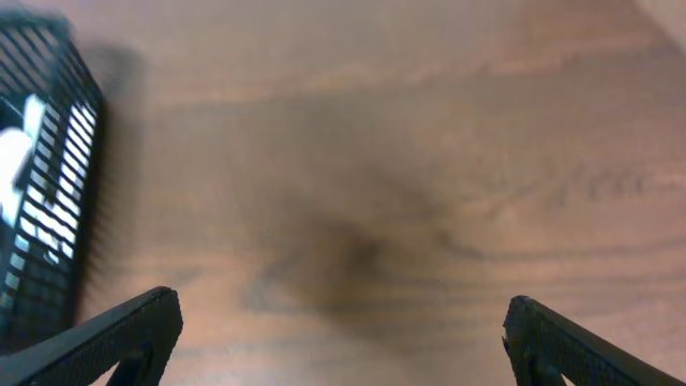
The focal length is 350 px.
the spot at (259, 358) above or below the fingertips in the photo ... Below
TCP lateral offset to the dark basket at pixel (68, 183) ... Left by 22.5 cm
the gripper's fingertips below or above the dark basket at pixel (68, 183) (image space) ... Below
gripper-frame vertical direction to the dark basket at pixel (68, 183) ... Down
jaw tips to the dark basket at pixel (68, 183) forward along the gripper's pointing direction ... 18.7 cm
